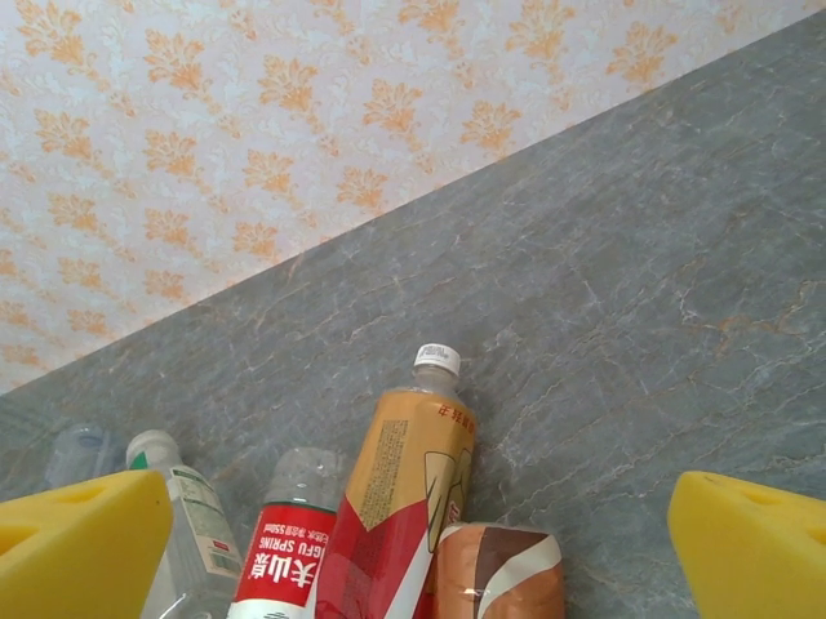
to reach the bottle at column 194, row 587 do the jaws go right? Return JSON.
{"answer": false}
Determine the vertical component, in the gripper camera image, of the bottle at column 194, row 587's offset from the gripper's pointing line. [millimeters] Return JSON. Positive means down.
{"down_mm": 206}
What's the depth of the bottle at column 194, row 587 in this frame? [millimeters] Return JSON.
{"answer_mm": 294}
